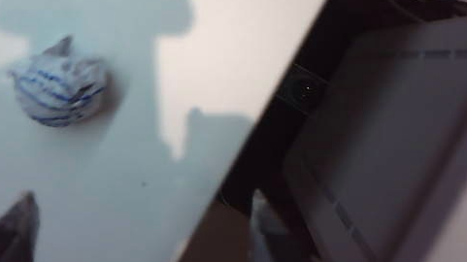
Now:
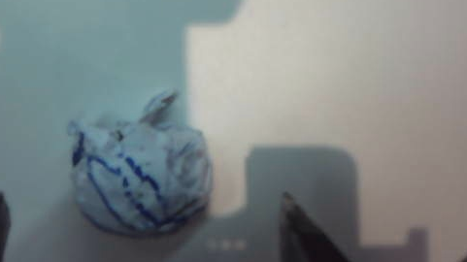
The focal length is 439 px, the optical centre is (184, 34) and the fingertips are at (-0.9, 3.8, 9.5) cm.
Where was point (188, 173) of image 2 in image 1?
[81, 72]
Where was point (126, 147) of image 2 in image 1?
[37, 66]
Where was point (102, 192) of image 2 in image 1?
[30, 94]
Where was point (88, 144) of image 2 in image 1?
[18, 74]
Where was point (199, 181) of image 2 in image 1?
[91, 76]
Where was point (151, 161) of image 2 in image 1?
[52, 68]
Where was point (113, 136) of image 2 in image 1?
[30, 65]
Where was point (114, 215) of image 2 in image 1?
[42, 105]
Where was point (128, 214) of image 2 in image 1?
[49, 101]
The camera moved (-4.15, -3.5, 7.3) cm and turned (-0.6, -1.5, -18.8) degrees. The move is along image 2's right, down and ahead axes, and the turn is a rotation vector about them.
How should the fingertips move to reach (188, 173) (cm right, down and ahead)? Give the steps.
Match in image 1: (81, 72)
Lens distortion: small
Corrected for the turn = (81, 72) rotated by (0.6, 1.5, 18.8) degrees = (87, 34)
Disparity in y = 34 - 173 = -139 px
Pixels from centre = 34 - 34 = 0 px
Depth = (focal length · move down - pixels from centre · move ahead) / disparity = (439 · (-3.5) - 0 · 7.3) / (-139) = (-1536.5 - 0) / (-139) = -1536.5 / (-139) = 11.1 cm
Right of the camera = (x - centre x) · depth / focal length = (188 - 184) · 11.1 / 439 = 0.1 cm
Down from the camera = (y - centre y) · depth / focal length = (173 - 34) · 11.1 / 439 = 3.5 cm
From the fingertips = (right, down, depth) - fingertips = (0.1, 3.5, 11.1) - (-0.9, 3.8, 9.5) = (1.0, -0.3, 1.6) cm
If I closed now, would that point be between the fingertips? no
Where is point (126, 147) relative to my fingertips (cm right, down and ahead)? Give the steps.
Match in image 1: (37, 66)
Lens distortion: small
Corrected for the turn = (37, 66) rotated by (0.6, 1.5, 18.8) degrees = (48, 14)
Disparity in y = 14 - 147 = -133 px
Pixels from centre = 14 - 34 = -20 px
Depth = (focal length · move down - pixels from centre · move ahead) / disparity = (439 · (-3.5) - (-20) · 7.3) / (-133) = (-1536.5 - (-146)) / (-133) = -1390.5 / (-133) = 10.5 cm
Right of the camera = (x - centre x) · depth / focal length = (126 - 184) · 10.5 / 439 = -1.4 cm
Down from the camera = (y - centre y) · depth / focal length = (147 - 34) · 10.5 / 439 = 2.7 cm
From the fingertips = (right, down, depth) - fingertips = (-1.4, 2.7, 10.5) - (-0.9, 3.8, 9.5) = (-0.5, -1.1, 1.0) cm
If I closed now, would that point be between the fingertips? maybe
